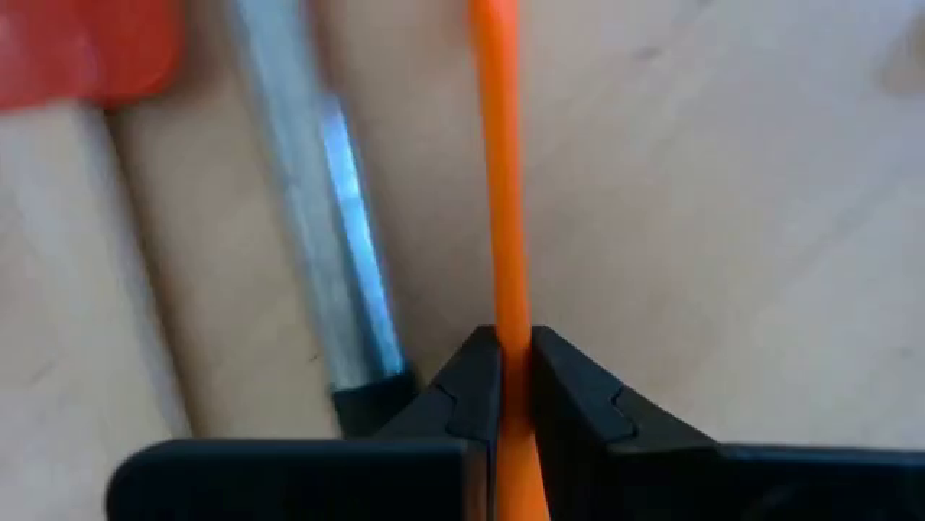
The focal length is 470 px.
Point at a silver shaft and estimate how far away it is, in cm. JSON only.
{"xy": [315, 165], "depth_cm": 8.5}
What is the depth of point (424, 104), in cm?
10.0
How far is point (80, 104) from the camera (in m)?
0.09
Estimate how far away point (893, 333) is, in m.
0.12
